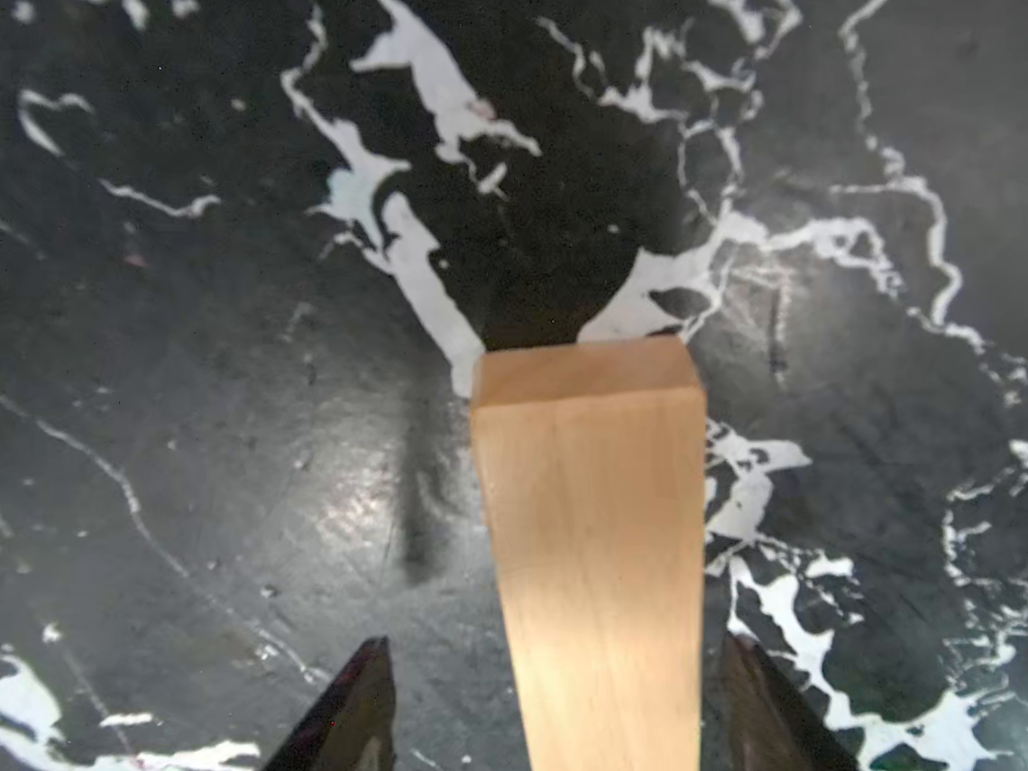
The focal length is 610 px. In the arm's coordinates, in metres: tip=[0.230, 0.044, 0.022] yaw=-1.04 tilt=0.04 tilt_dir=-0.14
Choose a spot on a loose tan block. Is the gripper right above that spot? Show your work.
Loose tan block: at (596, 580)
Where the gripper would land: (568, 669)
Offset right in the image ≈ 0.004 m
Offset up in the image ≈ 0.019 m
Image right, in the arm's axes = (cos(yaw), sin(yaw)) = (cos(-1.04), sin(-1.04)) = (0.506, -0.862)
Image up, in the arm's axes = (-sin(yaw), cos(yaw)) = (0.862, 0.506)
Move = offset right × image right + offset up × image up = 0.004 × (0.506, -0.862) + 0.019 × (0.862, 0.506) = (0.018, 0.006) m
Goal = tip + move = (0.230, 0.044) + (0.018, 0.006) = (0.248, 0.050) m
Distance to move = √(0.018² + 0.006²) = 0.019 m
Lined up (within 0.02 m)? 0.019 < 0.02, so yes
